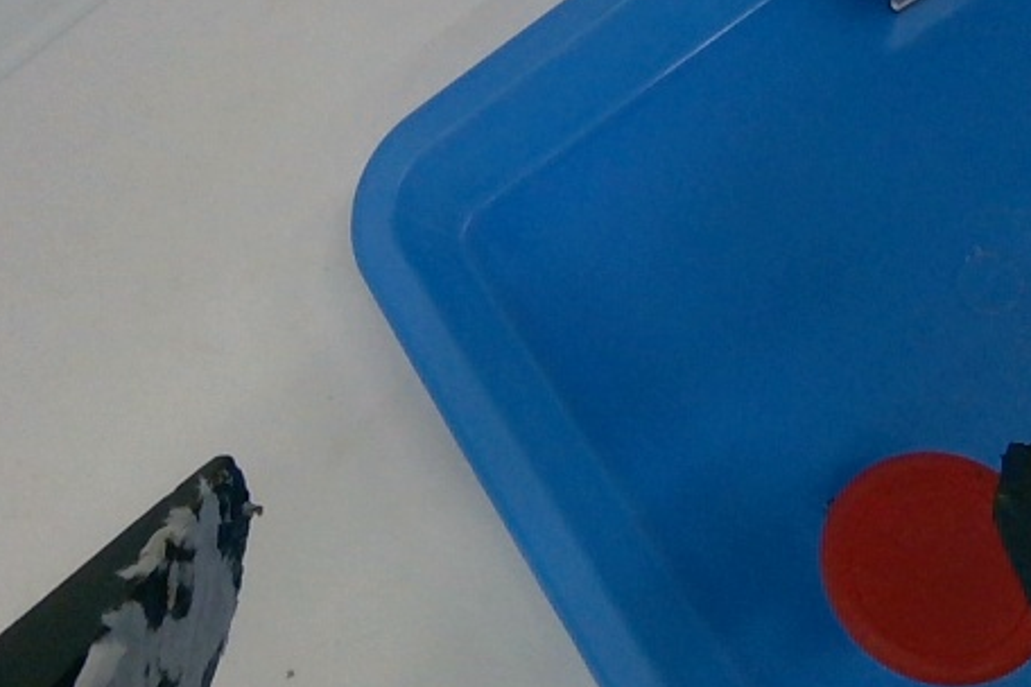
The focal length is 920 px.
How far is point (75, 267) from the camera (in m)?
0.32
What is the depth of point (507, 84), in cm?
26.2
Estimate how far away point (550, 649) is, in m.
0.24
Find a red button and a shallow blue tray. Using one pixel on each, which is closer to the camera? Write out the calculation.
Red button: pixel (923, 586), depth ≈ 15.6 cm
Shallow blue tray: pixel (751, 233), depth ≈ 25.9 cm
Comparison: 15.6 < 25.9
Closer: red button
